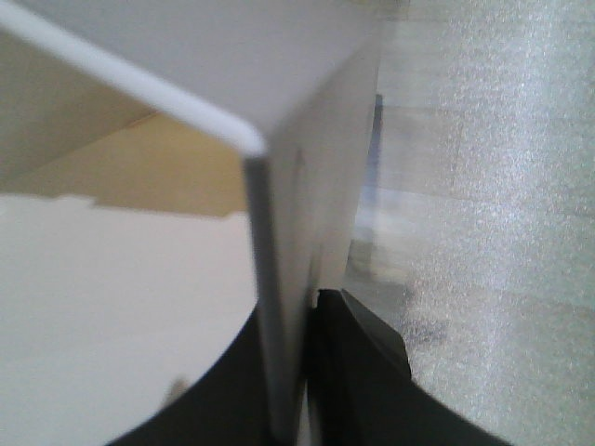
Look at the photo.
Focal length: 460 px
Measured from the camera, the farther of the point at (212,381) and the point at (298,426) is the point at (298,426).
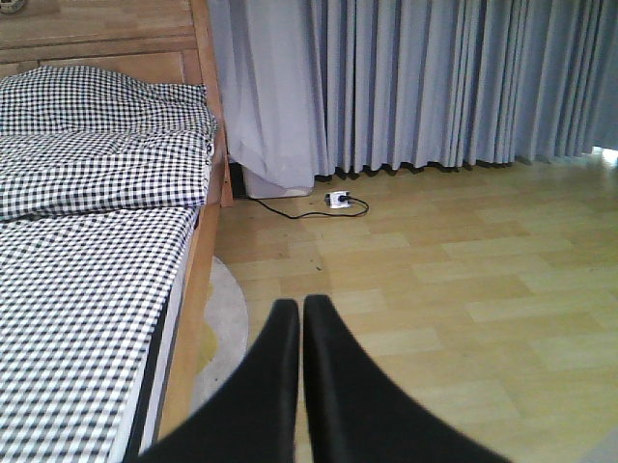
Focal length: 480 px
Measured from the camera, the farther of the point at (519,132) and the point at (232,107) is the point at (519,132).
